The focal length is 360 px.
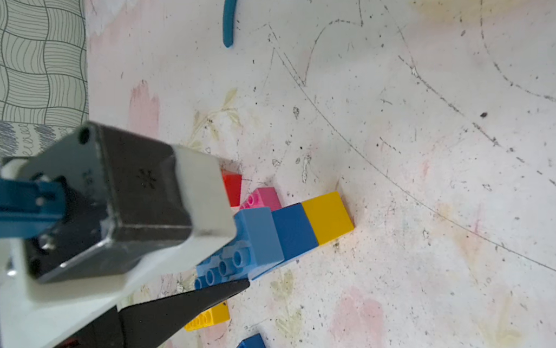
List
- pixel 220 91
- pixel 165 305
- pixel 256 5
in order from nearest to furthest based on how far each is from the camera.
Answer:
pixel 165 305
pixel 256 5
pixel 220 91

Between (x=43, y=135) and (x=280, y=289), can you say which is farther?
(x=43, y=135)

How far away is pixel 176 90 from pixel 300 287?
0.302 meters

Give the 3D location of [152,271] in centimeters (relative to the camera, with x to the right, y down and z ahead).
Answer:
(-3.5, 2.7, 11.6)

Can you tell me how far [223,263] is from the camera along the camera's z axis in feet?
0.722

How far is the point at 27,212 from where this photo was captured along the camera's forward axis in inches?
3.82

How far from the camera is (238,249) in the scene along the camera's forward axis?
21.4 centimetres

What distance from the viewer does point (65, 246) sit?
0.330 feet

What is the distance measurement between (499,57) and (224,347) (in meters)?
0.384

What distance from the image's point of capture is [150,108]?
57.1 centimetres

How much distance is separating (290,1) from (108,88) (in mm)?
472

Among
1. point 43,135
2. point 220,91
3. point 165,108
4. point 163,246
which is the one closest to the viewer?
point 163,246

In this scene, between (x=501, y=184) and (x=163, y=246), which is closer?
(x=163, y=246)

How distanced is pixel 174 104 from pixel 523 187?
43.2 cm

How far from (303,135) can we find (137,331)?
0.197 m

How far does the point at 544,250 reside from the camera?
0.169 metres

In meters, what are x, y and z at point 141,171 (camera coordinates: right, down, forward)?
(-0.034, 0.000, 0.108)

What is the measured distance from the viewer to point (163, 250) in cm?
11.2

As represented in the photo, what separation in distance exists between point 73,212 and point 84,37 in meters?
0.821

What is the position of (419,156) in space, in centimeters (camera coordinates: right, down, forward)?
(9.6, -1.1, 23.0)

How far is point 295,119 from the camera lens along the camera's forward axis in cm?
32.8

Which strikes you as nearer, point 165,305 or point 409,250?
point 165,305

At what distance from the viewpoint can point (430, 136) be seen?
0.734ft
